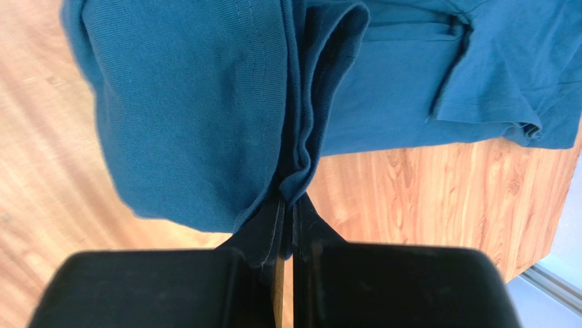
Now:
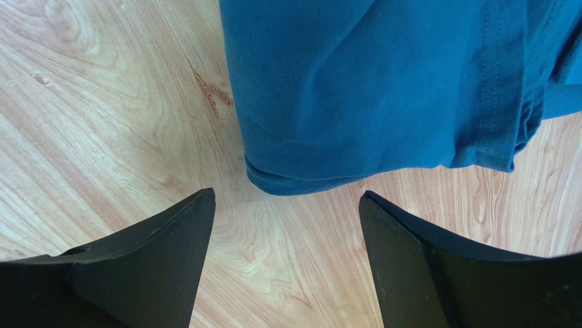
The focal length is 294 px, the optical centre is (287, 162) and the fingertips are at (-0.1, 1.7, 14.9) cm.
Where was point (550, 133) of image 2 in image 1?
[448, 157]
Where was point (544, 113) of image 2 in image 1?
[425, 141]
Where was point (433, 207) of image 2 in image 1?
[358, 209]
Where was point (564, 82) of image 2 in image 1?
[436, 118]
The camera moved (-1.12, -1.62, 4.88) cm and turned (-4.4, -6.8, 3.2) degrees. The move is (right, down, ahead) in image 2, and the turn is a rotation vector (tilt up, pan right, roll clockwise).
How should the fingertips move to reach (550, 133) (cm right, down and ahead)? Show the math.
Same point in image 1: (448, 157)
Lens distortion: small
Corrected for the turn = (448, 157) rotated by (4.4, 6.8, -3.2) degrees = (497, 122)
Disparity in x = 497 - 550 = -53 px
Pixels from centre = 497 - 287 = 210 px
Depth = (focal length · move right - pixels from centre · move ahead) / disparity = (294 · (-1.12) - 210 · 4.88) / (-53) = (-329.28 - 1024.8) / (-53) = -1354.08 / (-53) = 25.5 cm
Right of the camera ≈ 23.1 cm
Down from the camera ≈ -2.6 cm
Offset = (right, down, depth) - fingertips = (23.1, -2.6, 25.5) - (-0.1, 1.7, 14.9) = (23.2, -4.3, 10.6) cm
Between the fingers? no
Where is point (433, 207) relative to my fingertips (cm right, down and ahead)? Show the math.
Same point in image 1: (358, 209)
Lens distortion: small
Corrected for the turn = (358, 209) rotated by (4.4, 6.8, -3.2) degrees = (397, 182)
Disparity in x = 397 - 433 = -36 px
Pixels from centre = 397 - 287 = 110 px
Depth = (focal length · move right - pixels from centre · move ahead) / disparity = (294 · (-1.12) - 110 · 4.88) / (-36) = (-329.28 - 536.8) / (-36) = -866.08 / (-36) = 24.1 cm
Right of the camera ≈ 12.1 cm
Down from the camera ≈ 3.6 cm
Offset = (right, down, depth) - fingertips = (12.1, 3.6, 24.1) - (-0.1, 1.7, 14.9) = (12.2, 1.9, 9.2) cm
Between the fingers? no
